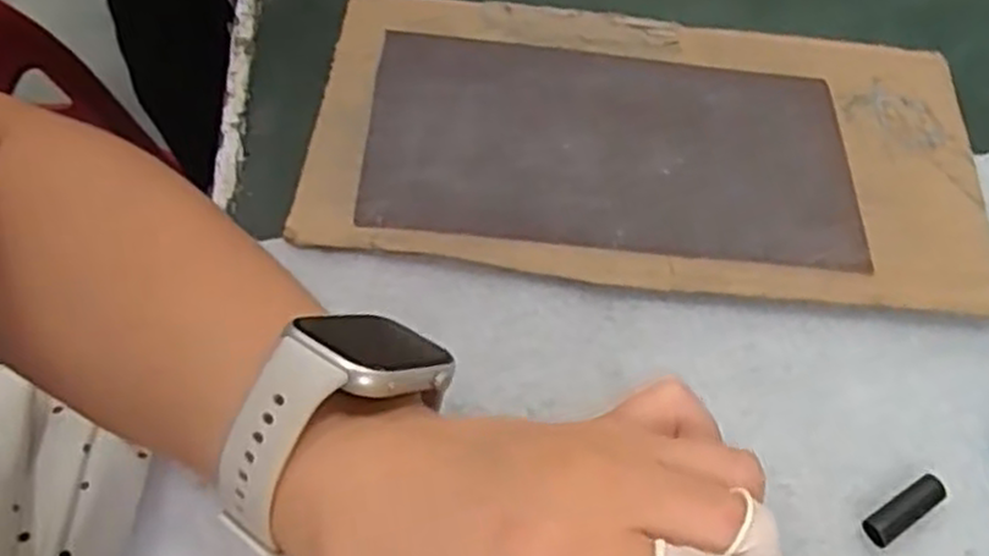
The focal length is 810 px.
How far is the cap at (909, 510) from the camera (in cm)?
27.5
